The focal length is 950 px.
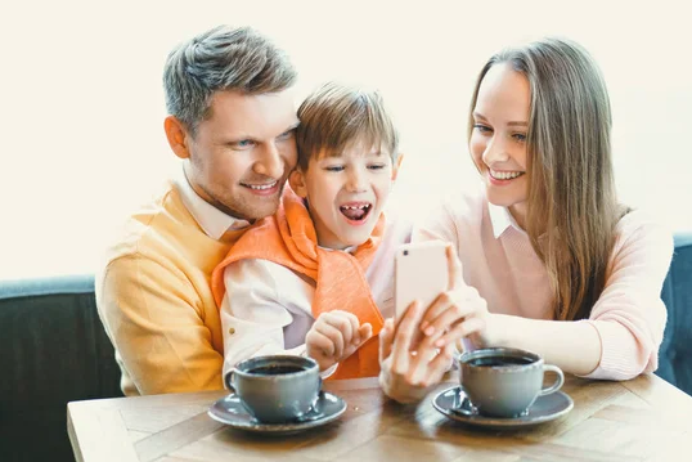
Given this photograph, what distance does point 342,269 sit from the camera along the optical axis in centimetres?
178

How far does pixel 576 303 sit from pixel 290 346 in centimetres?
54

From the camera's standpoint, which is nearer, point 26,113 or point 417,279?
point 417,279

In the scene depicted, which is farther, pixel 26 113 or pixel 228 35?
pixel 26 113

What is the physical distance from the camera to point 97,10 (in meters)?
2.43

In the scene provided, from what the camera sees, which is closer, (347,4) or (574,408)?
(574,408)

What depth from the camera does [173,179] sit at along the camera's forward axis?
74.5 inches

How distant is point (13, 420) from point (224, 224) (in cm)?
68

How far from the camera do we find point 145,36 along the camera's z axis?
8.07ft

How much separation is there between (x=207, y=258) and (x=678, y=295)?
3.94 feet

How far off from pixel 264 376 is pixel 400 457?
204 millimetres

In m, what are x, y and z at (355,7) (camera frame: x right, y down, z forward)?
(0.03, -0.61, 2.58)

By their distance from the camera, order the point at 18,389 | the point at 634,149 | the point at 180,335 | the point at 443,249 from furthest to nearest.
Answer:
the point at 634,149 > the point at 18,389 > the point at 180,335 > the point at 443,249

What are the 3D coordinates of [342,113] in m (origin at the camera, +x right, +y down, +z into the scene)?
(-0.01, -0.21, 1.75)

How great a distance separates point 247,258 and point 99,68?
3.21 feet

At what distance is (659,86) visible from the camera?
3.01 m

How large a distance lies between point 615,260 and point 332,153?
56 centimetres

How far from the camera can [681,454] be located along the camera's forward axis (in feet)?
3.96

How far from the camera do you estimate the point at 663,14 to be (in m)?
2.93

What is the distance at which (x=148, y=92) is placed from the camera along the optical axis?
2.53m

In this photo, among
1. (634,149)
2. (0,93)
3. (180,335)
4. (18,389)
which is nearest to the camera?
(180,335)

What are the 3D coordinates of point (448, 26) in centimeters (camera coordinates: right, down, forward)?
(28, -57, 265)

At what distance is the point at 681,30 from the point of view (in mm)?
2974
